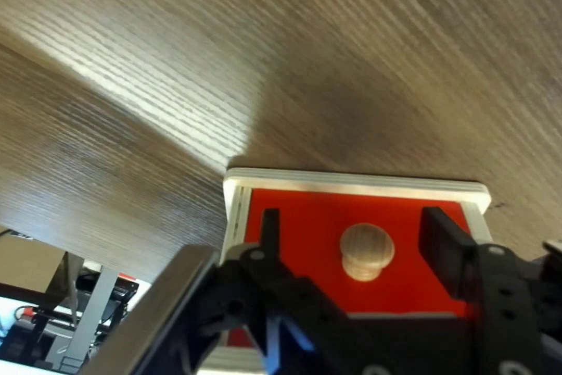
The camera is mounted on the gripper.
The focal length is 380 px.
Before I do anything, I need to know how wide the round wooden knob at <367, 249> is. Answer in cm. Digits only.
2.4

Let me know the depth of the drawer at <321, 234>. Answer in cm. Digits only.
20.0

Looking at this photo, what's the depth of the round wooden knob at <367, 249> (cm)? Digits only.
17.5

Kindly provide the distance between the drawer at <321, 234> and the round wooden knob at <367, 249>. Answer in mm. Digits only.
31

